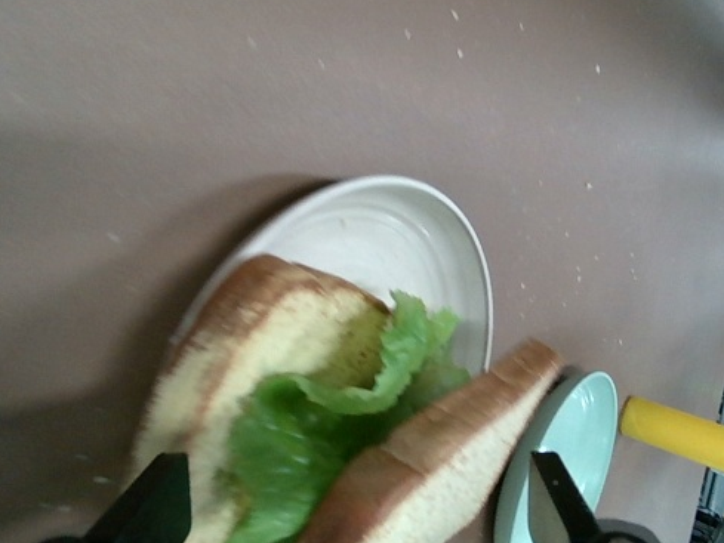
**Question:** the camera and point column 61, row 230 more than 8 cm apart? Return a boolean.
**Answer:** True

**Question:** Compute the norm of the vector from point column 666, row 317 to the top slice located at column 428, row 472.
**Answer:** 66.0 cm

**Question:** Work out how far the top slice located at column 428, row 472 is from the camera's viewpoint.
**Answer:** 18.3 cm

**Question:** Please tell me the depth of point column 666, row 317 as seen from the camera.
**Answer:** 72.5 cm

